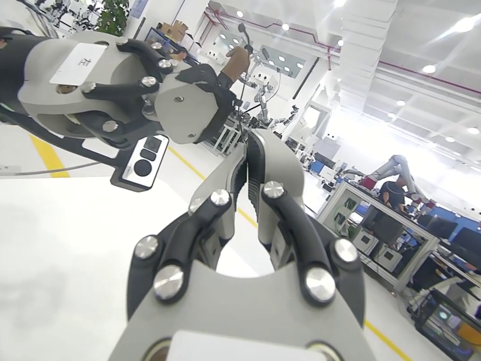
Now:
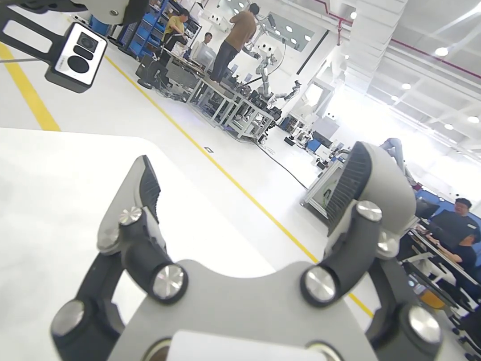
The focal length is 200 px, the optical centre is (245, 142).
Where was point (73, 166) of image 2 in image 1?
[85, 214]
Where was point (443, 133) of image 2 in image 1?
[446, 146]
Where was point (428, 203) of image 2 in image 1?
[444, 220]
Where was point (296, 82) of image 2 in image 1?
[294, 107]
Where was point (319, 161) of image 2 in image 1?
[324, 182]
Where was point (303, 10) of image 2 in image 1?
[293, 42]
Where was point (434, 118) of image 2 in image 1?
[434, 132]
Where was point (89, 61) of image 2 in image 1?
moved
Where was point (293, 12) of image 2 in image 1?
[284, 43]
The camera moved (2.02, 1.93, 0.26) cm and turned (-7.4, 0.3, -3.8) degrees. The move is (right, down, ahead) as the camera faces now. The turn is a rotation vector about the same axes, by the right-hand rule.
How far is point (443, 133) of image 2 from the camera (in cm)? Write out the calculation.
Same point in image 1: (446, 146)
Lens distortion: small
With the camera's turn undone = (446, 146) rotated by (7.4, -0.3, 3.8) degrees = (444, 133)
Disparity in x = 444 - 443 = 1 px, too small to triangulate
Depth ≈ 556.7 cm
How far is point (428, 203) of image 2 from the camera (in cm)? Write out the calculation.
Same point in image 1: (444, 220)
Lens distortion: small
With the camera's turn undone = (444, 220) rotated by (7.4, -0.3, 3.8) degrees = (429, 203)
Disparity in x = 429 - 428 = 1 px, too small to triangulate
Depth ≈ 281.4 cm
